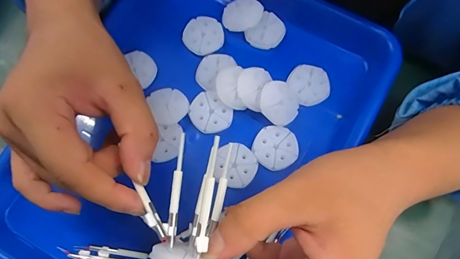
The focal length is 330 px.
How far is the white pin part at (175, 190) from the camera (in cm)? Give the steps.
Edge pixels: (182, 132), (169, 247)
Physical size ~ 6.7 cm
Size in pixels = sqrt((182 - 169)**2 + (247 - 132)**2) = 116 px
Depth = focal length * physical size / size in pixels = 330 * 6.7 / 116 = 19.1 cm
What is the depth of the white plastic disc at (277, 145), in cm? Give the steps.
Edge pixels: (251, 149), (298, 149)
Physical size ~ 4.1 cm
Size in pixels = 298 - 251 = 47 px
Depth = focal length * physical size / size in pixels = 330 * 4.1 / 47 = 28.8 cm
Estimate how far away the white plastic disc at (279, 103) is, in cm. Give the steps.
Edge pixels: (279, 80), (279, 126)
Physical size ~ 4.0 cm
Size in pixels = 126 - 80 = 46 px
Depth = focal length * physical size / size in pixels = 330 * 4.0 / 46 = 28.7 cm
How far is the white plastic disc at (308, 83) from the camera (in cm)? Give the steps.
Edge pixels: (286, 82), (330, 82)
Physical size ~ 3.9 cm
Size in pixels = 330 - 286 = 44 px
Depth = focal length * physical size / size in pixels = 330 * 3.9 / 44 = 29.2 cm
